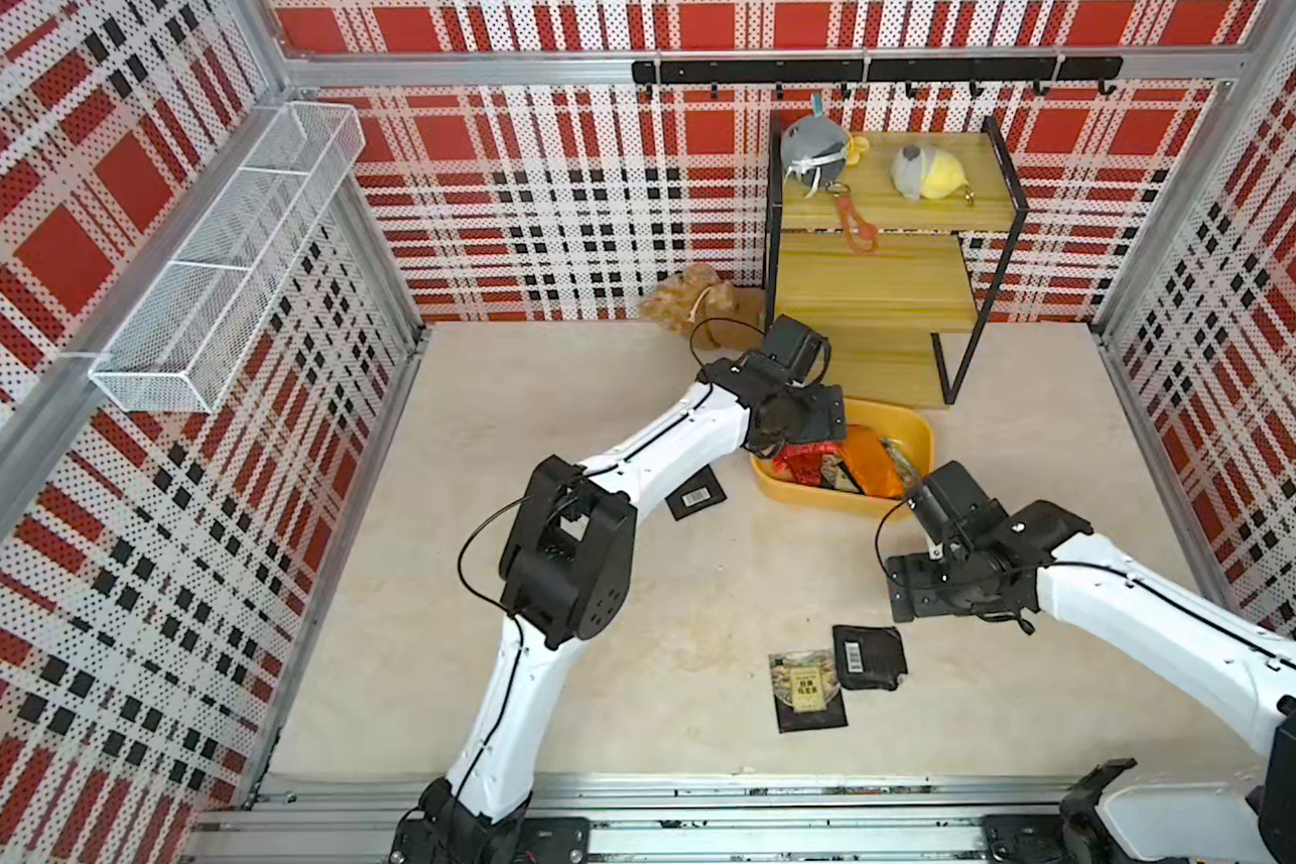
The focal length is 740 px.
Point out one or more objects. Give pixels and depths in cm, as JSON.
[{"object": "yellow white plush toy", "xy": [920, 172], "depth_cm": 86.6}, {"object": "grey plush toy", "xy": [813, 146], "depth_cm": 87.0}, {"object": "red orange small tool", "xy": [862, 236], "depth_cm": 86.2}, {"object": "black folded tea bag", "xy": [870, 656], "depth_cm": 88.2}]
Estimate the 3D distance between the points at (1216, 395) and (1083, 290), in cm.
28.9
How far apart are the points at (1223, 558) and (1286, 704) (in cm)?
67.8
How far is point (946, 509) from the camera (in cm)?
67.8
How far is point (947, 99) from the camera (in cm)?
97.9
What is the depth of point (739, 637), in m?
0.907
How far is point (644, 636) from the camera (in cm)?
90.7
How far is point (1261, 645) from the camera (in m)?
0.467
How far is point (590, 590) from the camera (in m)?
0.567
